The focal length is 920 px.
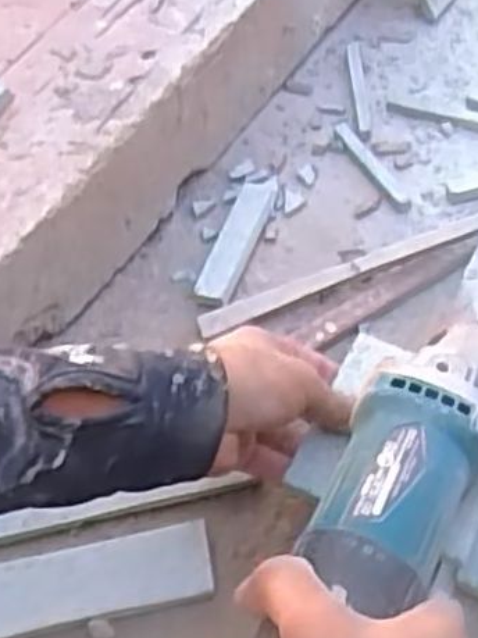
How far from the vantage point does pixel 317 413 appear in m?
0.477

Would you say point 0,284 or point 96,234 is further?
point 96,234

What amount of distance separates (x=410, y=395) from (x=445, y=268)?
7.95 inches

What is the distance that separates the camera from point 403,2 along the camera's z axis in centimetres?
77.2

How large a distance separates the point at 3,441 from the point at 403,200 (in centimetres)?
36.2

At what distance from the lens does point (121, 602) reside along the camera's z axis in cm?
50.4

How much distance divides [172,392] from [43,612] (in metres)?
0.164

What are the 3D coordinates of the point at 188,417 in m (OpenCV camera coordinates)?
(-0.022, 0.044, 0.423)

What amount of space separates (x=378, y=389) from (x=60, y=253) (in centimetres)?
23.5

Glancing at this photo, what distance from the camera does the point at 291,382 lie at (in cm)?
45.5

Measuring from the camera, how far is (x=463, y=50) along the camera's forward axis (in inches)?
28.96

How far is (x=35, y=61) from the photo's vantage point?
0.617 meters

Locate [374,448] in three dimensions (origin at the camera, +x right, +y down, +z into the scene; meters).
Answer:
(0.060, 0.057, 0.410)

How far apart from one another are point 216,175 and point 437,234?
17.4 cm

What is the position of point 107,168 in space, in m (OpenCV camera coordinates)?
(-0.080, -0.092, 0.569)

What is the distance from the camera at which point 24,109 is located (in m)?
0.593

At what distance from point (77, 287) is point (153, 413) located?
0.710ft

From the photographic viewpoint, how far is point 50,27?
643 mm

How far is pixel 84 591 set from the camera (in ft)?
1.668
